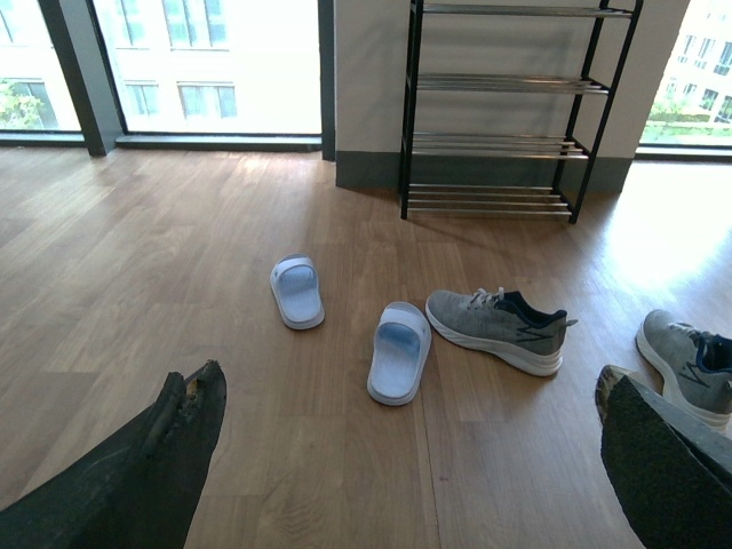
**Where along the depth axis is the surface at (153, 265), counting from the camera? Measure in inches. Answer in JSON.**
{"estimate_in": 42.0}

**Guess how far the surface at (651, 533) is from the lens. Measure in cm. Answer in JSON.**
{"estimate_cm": 8.0}

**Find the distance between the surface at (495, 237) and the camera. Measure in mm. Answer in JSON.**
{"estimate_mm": 1196}

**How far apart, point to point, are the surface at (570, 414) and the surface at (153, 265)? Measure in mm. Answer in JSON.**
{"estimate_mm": 925}

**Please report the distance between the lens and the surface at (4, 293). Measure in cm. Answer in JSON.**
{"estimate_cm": 97.6}

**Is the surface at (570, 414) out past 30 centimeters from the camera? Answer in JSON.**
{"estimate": true}

